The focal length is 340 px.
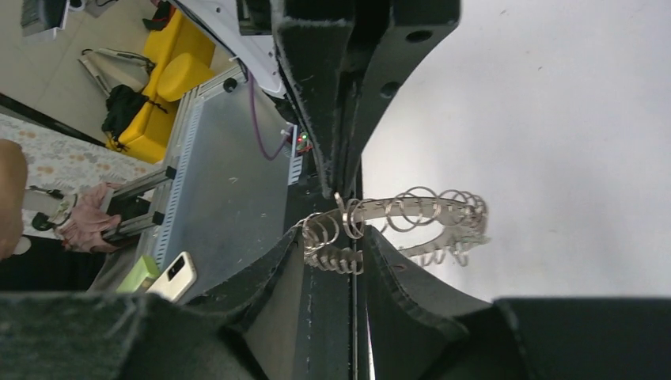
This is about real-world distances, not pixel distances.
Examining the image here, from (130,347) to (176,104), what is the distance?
2.70 metres

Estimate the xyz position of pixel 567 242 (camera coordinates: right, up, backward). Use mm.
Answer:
(245, -53, -358)

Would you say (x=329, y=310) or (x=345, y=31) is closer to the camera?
(x=345, y=31)

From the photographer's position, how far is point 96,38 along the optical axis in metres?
2.49

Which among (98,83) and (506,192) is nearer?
(506,192)

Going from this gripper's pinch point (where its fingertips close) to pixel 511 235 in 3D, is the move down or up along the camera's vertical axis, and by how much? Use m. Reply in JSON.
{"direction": "down", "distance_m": 0.031}

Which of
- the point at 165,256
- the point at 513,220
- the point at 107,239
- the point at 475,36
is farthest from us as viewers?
the point at 107,239

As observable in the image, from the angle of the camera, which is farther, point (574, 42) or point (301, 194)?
point (301, 194)

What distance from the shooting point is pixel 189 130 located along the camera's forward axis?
923 mm

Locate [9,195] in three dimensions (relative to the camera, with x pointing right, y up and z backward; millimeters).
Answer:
(-684, -5, -708)

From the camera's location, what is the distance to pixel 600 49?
1.390 ft

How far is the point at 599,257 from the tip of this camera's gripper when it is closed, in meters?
0.33

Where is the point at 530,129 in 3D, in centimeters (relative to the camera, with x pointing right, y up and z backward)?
(24.6, 8.0, -42.9)

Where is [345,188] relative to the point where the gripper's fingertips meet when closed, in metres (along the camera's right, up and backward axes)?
(0.006, 0.020, -0.037)

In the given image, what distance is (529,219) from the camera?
0.39 meters

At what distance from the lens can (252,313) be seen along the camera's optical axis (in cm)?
6.0

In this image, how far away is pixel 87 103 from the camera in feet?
7.72

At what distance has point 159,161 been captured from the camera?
2.41 meters

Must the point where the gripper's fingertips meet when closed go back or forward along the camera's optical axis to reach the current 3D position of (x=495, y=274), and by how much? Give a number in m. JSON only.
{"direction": "forward", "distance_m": 0.233}

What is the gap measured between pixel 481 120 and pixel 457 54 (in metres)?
0.14

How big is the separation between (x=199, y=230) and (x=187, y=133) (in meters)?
0.34

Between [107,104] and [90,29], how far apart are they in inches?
23.99

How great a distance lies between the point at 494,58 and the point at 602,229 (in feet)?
0.94

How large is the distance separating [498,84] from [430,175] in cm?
16.2

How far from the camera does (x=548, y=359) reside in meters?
0.03

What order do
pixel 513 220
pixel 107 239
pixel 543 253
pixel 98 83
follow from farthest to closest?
pixel 98 83 → pixel 107 239 → pixel 513 220 → pixel 543 253

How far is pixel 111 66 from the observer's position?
2399 millimetres
